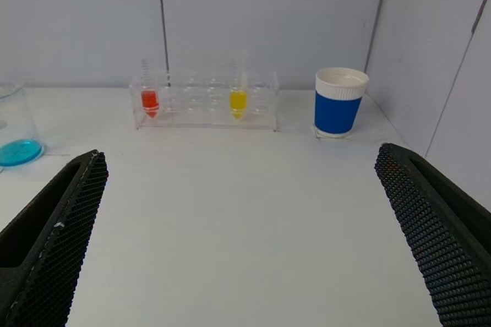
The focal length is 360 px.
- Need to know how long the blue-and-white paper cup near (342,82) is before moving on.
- 11.1 centimetres
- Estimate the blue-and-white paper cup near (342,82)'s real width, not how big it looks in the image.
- 6.3 centimetres
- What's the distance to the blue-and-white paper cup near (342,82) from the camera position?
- 55.9 centimetres
